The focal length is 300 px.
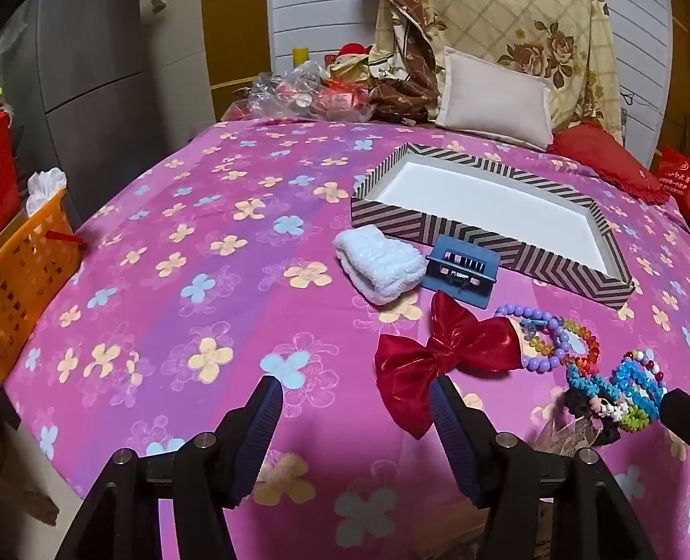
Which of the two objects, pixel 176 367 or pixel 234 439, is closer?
pixel 234 439

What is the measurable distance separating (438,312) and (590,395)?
5.52 inches

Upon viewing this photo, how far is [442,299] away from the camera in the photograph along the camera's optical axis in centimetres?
21.9

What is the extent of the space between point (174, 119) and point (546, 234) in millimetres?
1775

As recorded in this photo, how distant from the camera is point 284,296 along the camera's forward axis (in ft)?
0.85

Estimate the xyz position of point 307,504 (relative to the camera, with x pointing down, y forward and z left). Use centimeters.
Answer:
(12.7, 13.5, 2.3)

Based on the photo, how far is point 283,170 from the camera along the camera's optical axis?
0.48 m

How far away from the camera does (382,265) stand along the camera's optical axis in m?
0.23

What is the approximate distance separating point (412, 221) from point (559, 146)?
80.2 cm

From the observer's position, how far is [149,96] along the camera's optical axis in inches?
37.09

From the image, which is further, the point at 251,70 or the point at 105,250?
the point at 251,70

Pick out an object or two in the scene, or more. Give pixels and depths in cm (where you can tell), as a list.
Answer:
- red bow (446, 351): 19.0 cm
- striped box (482, 242): 27.1 cm
- orange basket (12, 289)

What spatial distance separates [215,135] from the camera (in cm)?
64.0

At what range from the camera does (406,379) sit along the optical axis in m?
0.18

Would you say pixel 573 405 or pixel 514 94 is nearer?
pixel 573 405

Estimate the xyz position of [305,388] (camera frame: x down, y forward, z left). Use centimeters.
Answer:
(7.4, 19.4, 2.7)

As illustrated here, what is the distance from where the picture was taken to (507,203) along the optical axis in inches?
14.85

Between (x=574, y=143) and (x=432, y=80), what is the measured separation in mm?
509
